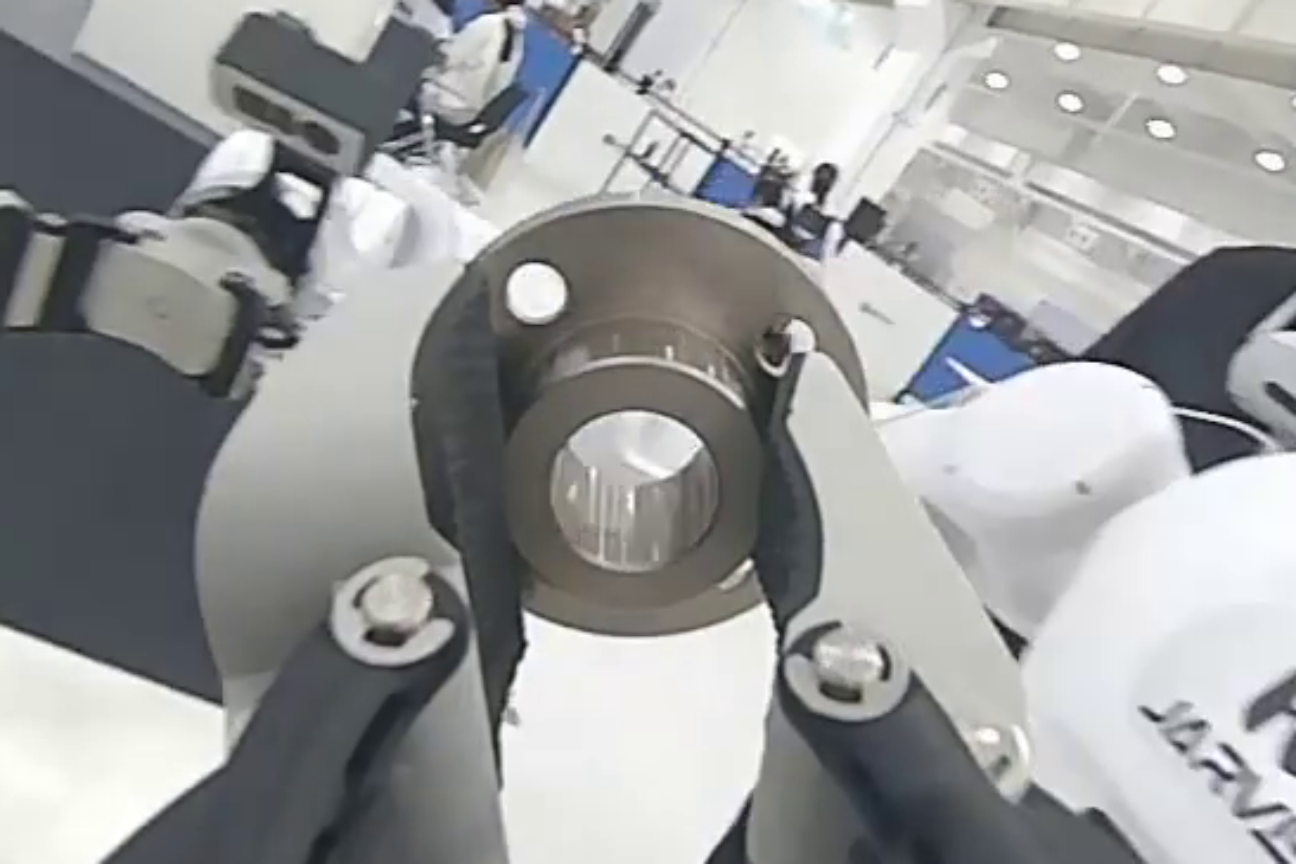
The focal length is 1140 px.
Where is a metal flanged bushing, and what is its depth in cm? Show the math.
Pixel: (631, 316)
Edges: (651, 196), (707, 623)
Size in the image = sqrt((707 - 651)^2 + (623 - 196)^2) = 431 px
Actual size ≈ 5.1 cm
Depth = focal length * actual size / size in the image = 1140 * 5.1 / 431 = 13.5 cm
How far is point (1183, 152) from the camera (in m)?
6.727
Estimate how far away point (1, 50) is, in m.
1.114
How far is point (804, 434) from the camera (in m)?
0.116
